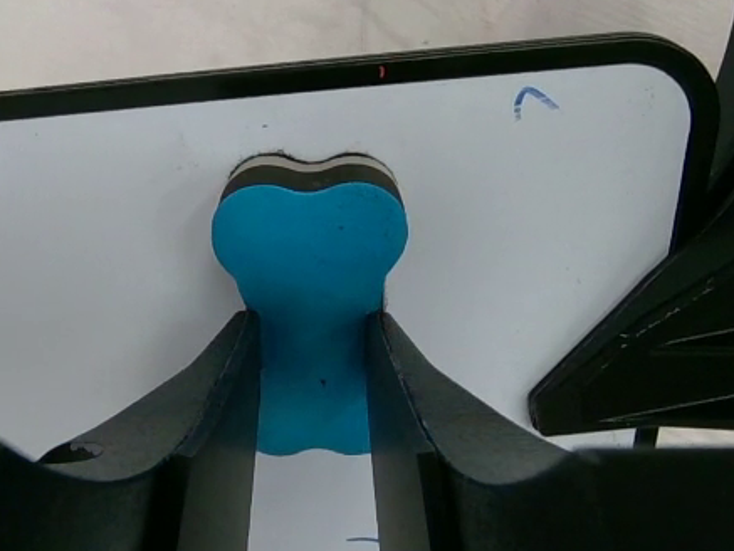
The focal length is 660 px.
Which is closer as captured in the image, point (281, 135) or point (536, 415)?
point (281, 135)

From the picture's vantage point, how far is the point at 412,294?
16.1cm

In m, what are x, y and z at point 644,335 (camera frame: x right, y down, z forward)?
(0.065, 0.014, 0.161)

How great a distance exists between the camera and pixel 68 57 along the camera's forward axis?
29.5cm

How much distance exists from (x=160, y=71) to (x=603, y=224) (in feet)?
0.722

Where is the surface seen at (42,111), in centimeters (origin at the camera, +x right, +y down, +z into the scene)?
(-6.8, -3.4, 13.2)

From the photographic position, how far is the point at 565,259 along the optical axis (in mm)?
158

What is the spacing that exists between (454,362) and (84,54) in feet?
0.765

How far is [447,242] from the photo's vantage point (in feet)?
0.503

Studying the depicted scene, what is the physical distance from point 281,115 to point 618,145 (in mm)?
72

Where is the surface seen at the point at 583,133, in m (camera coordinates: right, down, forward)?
(0.045, -0.030, 0.140)

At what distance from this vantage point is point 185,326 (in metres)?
0.163

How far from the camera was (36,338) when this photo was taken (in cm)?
16.4

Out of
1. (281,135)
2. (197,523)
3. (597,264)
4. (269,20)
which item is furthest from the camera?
(269,20)

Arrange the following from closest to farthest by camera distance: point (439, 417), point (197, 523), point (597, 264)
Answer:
point (197, 523), point (439, 417), point (597, 264)

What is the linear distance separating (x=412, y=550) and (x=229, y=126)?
0.305ft

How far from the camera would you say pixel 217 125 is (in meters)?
0.135

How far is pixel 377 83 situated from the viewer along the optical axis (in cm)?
13.1

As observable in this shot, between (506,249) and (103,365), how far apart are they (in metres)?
0.106

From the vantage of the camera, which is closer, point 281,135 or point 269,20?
point 281,135

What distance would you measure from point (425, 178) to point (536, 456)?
82 mm

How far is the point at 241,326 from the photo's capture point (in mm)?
131

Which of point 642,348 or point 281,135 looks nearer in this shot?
point 281,135
